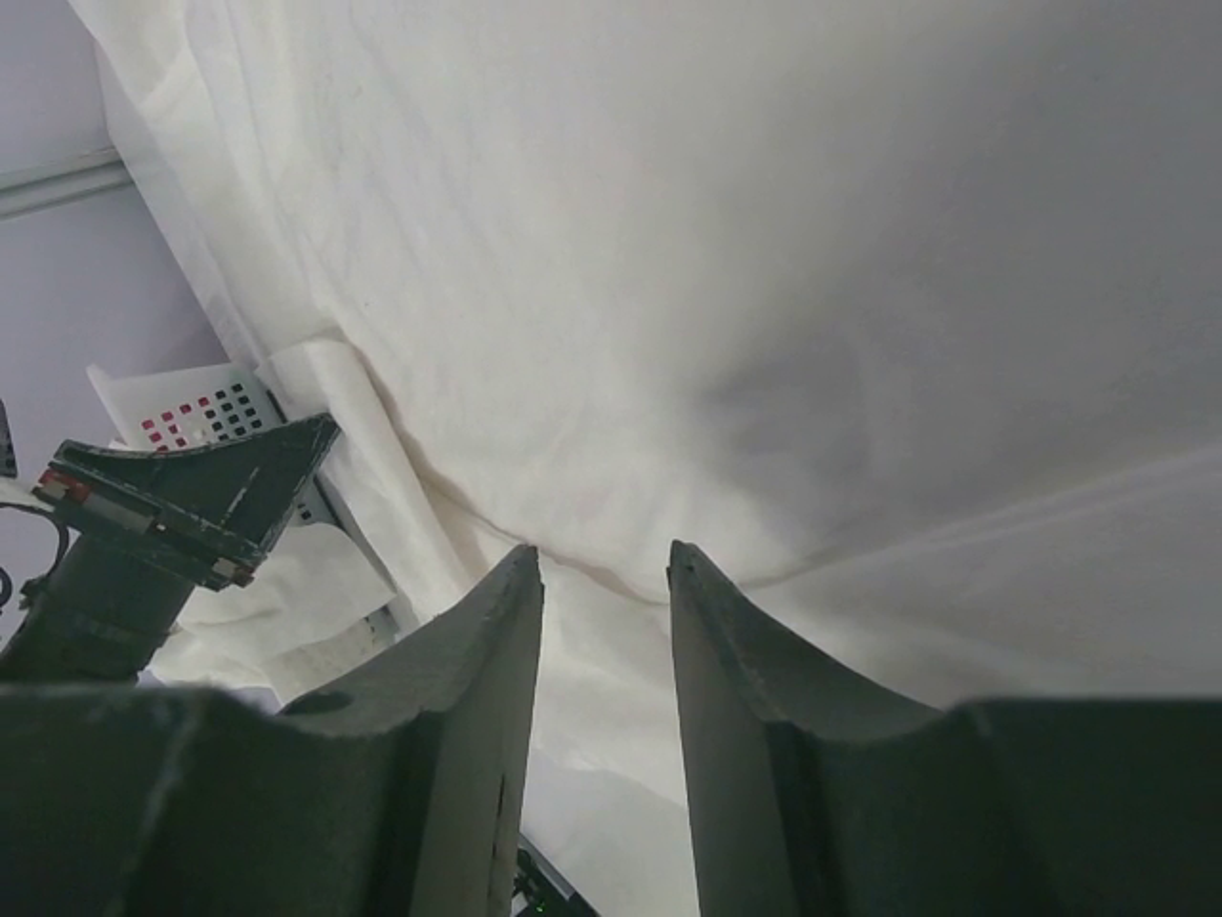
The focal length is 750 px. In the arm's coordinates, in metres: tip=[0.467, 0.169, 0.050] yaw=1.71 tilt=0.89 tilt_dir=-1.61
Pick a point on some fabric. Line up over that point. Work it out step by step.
Fabric: at (829, 291)
Where the gripper would land: (712, 490)
Gap right in the image ≈ 0.019 m
Gap up in the image ≈ 0.057 m
Image right, in the arm's axes = (cos(yaw), sin(yaw)) = (cos(1.71), sin(1.71)) = (-0.139, 0.990)
Image up, in the arm's axes = (-sin(yaw), cos(yaw)) = (-0.990, -0.139)
Move = gap right × image right + gap up × image up = 0.019 × (-0.139, 0.990) + 0.057 × (-0.990, -0.139) = (-0.059, 0.011) m
Target = tip + move = (0.467, 0.169) + (-0.059, 0.011) = (0.408, 0.180) m
Length of the move = √((-0.059)² + 0.011²) = 0.060 m
Lined up before the move (within 0.02 m)? 0.060 ≥ 0.02, so no
